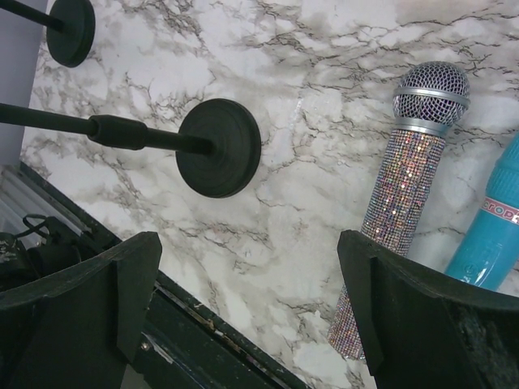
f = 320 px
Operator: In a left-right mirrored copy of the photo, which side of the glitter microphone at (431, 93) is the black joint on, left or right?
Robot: Right.
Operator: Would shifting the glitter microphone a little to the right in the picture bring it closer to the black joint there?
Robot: No.
